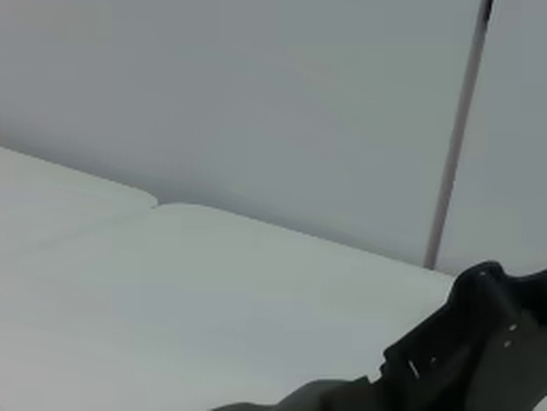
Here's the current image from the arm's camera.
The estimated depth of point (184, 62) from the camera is 89.7 centimeters.
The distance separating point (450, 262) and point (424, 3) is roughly 16.9 centimeters.
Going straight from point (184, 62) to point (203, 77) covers 1.8 centimeters.
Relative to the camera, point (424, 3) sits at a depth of 82.4 centimeters.
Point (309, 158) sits 87.4 centimeters from the camera.
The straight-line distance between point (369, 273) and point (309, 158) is 10.6 centimeters.
